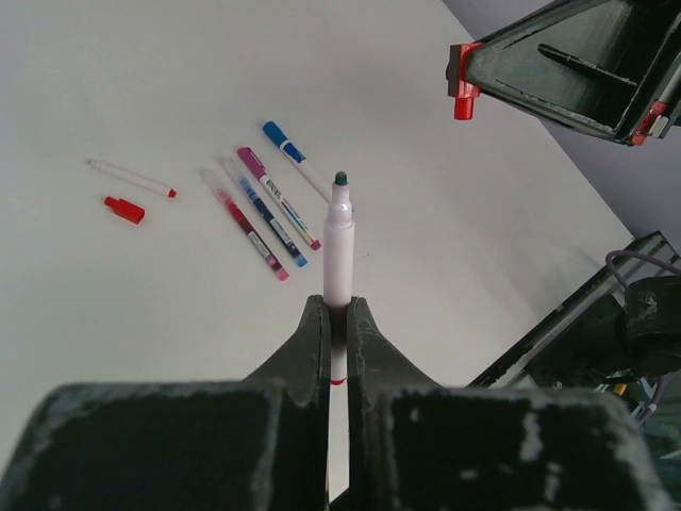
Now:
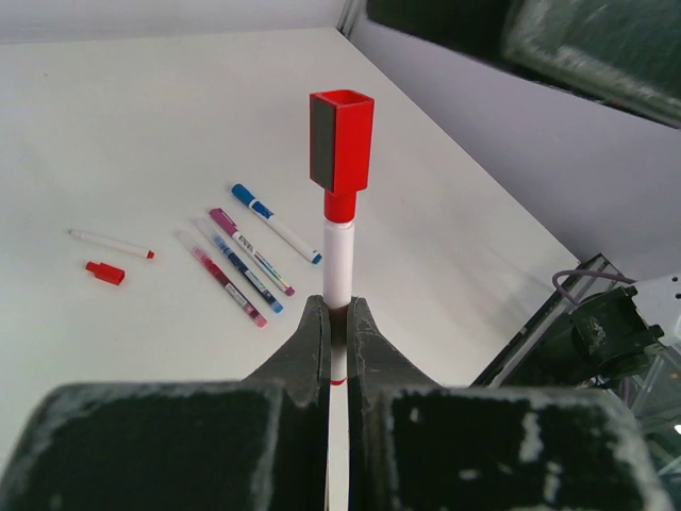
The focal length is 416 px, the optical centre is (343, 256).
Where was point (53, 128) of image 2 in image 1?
[75, 42]
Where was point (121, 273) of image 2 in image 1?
[141, 211]
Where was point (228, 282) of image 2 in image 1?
[251, 230]
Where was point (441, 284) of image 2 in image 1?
[478, 251]
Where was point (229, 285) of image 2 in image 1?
[252, 234]
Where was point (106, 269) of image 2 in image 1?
[126, 206]
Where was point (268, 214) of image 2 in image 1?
[300, 158]
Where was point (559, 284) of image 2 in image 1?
[610, 260]
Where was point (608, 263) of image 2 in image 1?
[665, 243]
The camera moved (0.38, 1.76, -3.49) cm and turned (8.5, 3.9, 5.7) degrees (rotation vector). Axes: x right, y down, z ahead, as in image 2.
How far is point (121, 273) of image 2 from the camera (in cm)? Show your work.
Match in image 1: (141, 211)
Lens distortion: small
Corrected for the turn = (141, 211) rotated by (-8.5, -3.9, -5.7) degrees = (105, 295)
Parallax in y = 295 - 273 = 22 px
Pixels from centre = 295 - 256 = 39 px
Depth = (focal length * move down - pixels from centre * move ahead) / parallax = (416 * 1.76 - 39 * (-3.49)) / 22 = (732.16 - (-136.11)) / 22 = 868.27 / 22 = 39.5 cm
